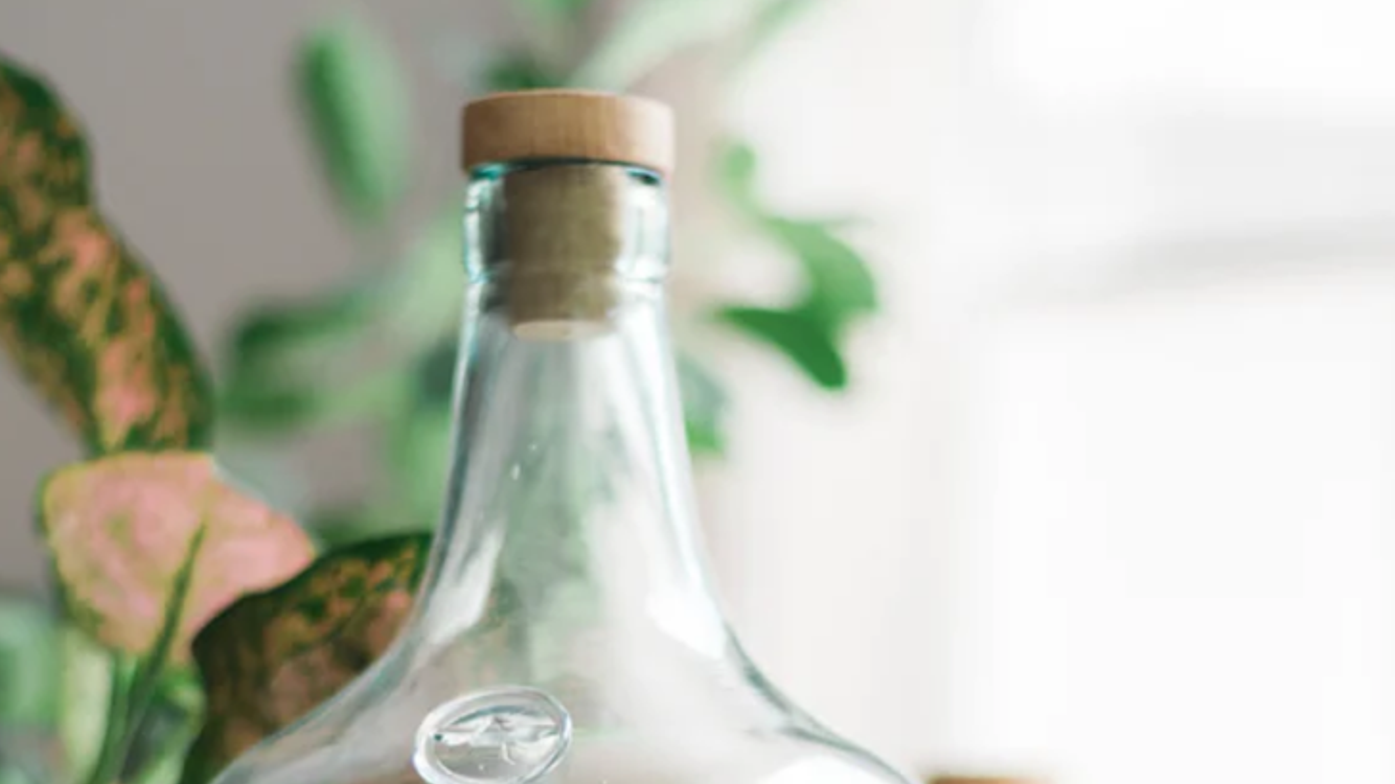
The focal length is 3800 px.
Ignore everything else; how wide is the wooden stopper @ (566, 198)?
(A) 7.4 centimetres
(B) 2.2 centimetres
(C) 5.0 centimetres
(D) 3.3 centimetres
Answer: (C) 5.0 centimetres
